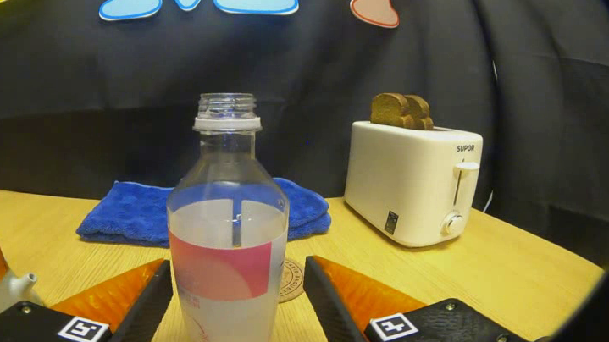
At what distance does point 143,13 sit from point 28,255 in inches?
17.68

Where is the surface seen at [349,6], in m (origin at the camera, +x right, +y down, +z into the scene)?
(0.114, -0.362, 0.439)

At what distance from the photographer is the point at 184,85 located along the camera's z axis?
37.1 cm

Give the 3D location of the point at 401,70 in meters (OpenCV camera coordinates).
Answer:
(0.222, -0.233, 0.520)

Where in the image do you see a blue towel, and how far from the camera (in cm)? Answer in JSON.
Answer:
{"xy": [132, 216], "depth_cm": 29.1}

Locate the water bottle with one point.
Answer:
(227, 233)

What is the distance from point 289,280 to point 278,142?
278 mm

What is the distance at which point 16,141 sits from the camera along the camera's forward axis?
27.5 cm

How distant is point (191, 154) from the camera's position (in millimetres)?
411

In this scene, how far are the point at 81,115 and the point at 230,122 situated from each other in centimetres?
40.3

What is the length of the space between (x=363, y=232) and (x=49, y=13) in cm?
68.5

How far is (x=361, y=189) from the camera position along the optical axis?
0.419 m

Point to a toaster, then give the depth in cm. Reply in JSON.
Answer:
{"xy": [412, 182], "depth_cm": 30.2}

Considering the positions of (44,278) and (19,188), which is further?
(19,188)

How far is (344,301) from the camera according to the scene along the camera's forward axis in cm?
10.5

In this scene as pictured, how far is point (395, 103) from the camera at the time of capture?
347 mm

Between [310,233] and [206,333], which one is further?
[310,233]

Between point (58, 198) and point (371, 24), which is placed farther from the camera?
point (371, 24)

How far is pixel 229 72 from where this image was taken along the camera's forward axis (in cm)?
39.1

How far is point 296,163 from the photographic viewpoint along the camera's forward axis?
0.482m
